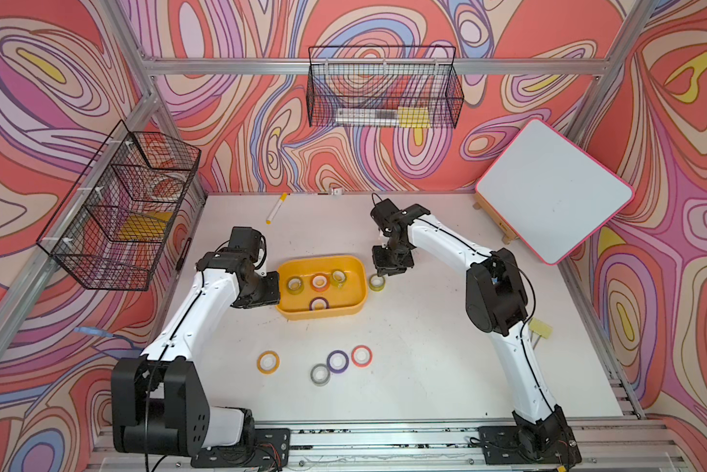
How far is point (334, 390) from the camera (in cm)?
84.3
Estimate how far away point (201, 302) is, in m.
0.516
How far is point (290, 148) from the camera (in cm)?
113.1
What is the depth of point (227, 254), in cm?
61.5
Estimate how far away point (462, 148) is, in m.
1.140
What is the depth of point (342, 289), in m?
0.986
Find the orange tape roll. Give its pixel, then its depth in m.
(268, 362), 0.868 m
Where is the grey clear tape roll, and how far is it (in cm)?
(320, 374), 84.5 cm
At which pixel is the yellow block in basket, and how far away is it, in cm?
(139, 227), 73.0 cm
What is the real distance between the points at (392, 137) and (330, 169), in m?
0.235
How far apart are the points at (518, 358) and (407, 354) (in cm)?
31.0
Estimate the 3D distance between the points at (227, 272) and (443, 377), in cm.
57.5
